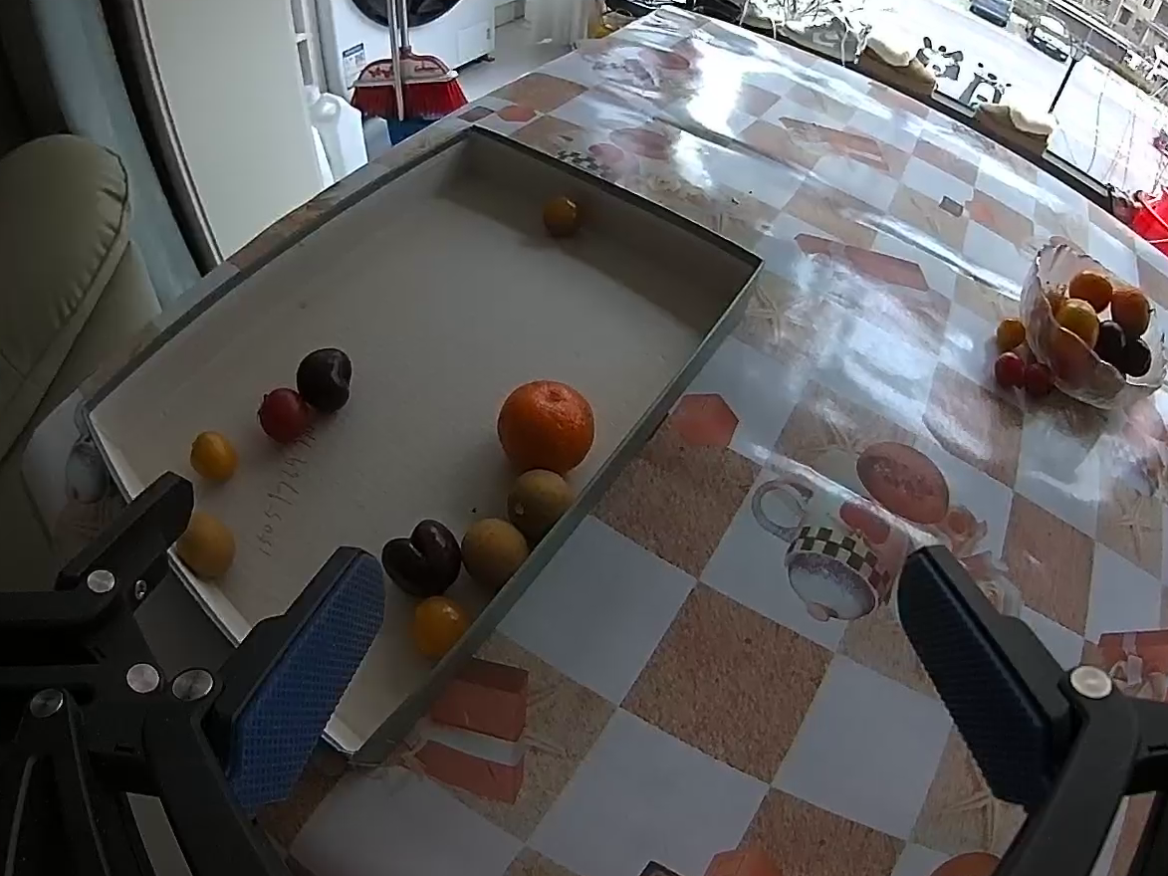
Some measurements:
Input: For a two-finger grasp, how wide is the orange @ (546, 419)? (in inches) Just the number.
Output: 1.5
Input: Give me the depth of the orange @ (546, 419). (in inches) Just the number.
Output: 9.2
